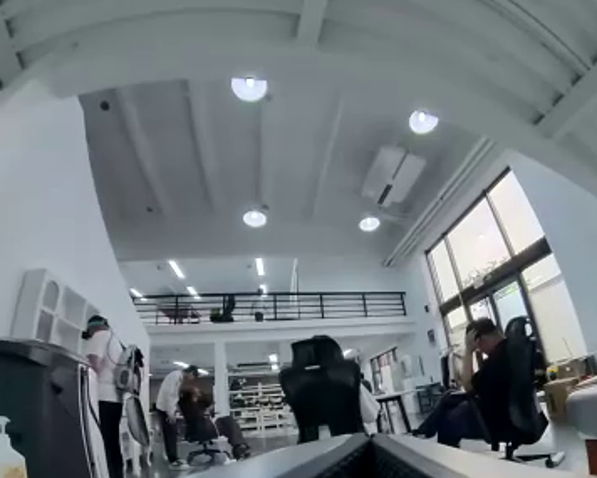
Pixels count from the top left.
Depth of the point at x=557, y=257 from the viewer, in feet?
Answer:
8.8 feet
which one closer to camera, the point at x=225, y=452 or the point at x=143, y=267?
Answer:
The point at x=225, y=452
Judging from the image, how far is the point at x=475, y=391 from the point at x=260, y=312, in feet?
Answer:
19.8 feet
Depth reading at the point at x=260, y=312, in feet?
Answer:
21.9 feet
